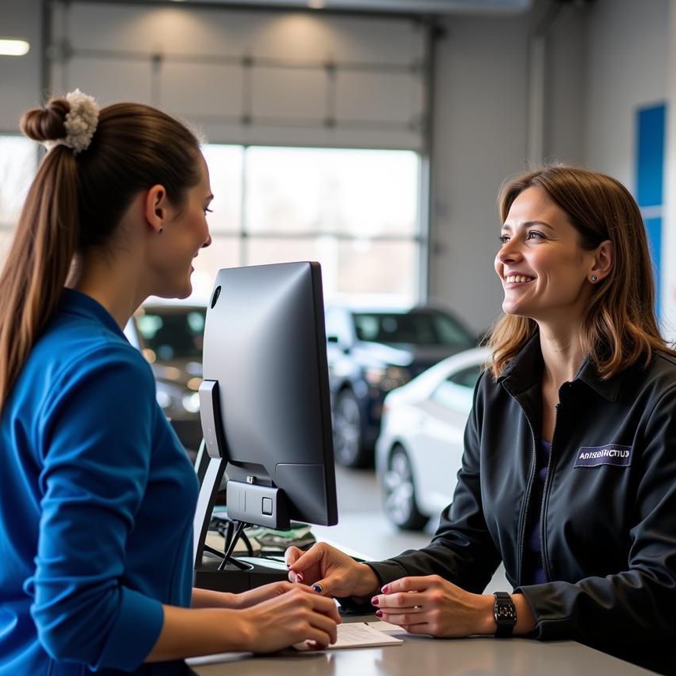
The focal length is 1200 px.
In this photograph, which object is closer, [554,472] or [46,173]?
[46,173]

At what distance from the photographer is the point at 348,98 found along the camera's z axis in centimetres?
1491

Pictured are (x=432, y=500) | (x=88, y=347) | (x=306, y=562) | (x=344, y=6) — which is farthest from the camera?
(x=344, y=6)

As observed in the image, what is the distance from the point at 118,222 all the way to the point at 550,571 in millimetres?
1081

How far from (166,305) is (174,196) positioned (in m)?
8.52

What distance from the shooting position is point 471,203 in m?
15.3

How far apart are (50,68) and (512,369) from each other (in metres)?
12.8

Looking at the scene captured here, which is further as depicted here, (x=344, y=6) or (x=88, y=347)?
(x=344, y=6)

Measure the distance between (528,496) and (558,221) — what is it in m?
0.55

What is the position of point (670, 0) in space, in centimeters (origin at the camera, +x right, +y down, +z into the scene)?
(357, -362, 1284)

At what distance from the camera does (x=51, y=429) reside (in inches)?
58.0

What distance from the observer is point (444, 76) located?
50.1 ft

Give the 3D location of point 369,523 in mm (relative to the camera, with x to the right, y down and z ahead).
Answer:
(208, 1220, 7846)

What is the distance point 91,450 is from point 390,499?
6371mm

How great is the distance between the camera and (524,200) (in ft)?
7.99

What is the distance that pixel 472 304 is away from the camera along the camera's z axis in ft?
50.3

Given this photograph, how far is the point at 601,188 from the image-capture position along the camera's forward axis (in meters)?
2.38

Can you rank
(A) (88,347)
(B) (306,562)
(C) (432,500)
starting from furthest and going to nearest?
(C) (432,500) > (B) (306,562) > (A) (88,347)

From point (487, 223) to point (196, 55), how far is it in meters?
4.21

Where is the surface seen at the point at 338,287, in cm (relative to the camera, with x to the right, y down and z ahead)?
(1, -64, 1511)

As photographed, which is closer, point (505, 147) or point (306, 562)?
point (306, 562)

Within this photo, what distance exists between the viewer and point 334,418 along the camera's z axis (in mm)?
10537

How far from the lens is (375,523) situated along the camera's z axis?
309 inches
